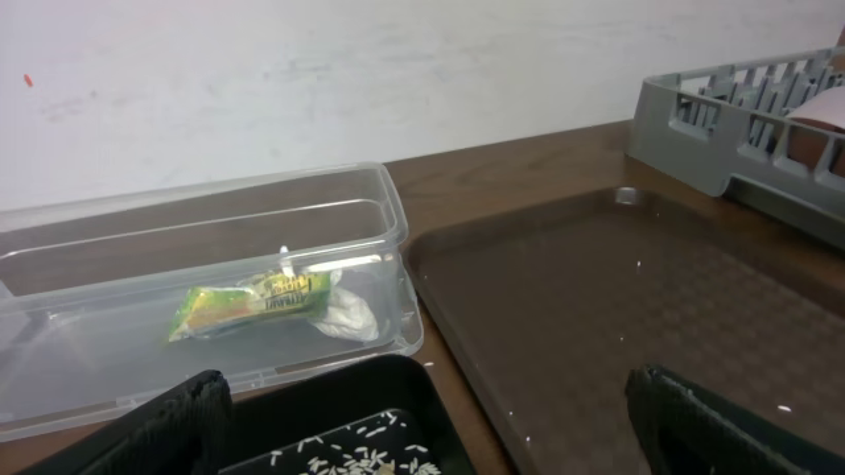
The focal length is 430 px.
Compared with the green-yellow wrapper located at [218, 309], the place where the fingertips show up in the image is lower.
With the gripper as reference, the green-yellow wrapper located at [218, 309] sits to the left.
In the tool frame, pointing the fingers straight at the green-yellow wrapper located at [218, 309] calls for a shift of 16.1 centimetres left and 12.4 centimetres down.
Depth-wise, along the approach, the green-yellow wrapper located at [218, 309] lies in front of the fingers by 20.2 centimetres.
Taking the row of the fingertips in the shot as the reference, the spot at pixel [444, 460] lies below it.
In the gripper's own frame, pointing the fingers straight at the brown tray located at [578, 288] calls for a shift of 13.0 centimetres right and 12.6 centimetres down.
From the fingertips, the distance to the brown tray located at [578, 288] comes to 29.8 centimetres.
